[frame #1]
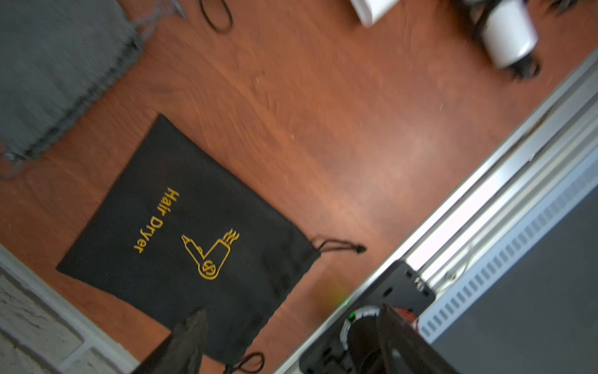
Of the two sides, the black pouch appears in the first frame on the left.
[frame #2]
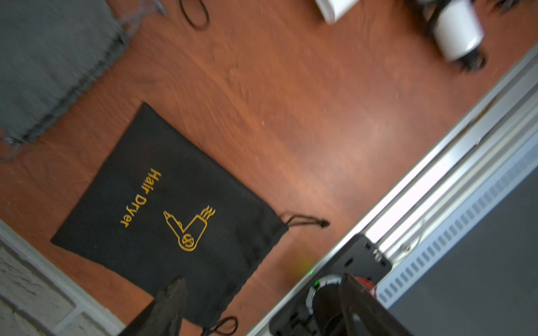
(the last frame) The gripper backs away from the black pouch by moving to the right.
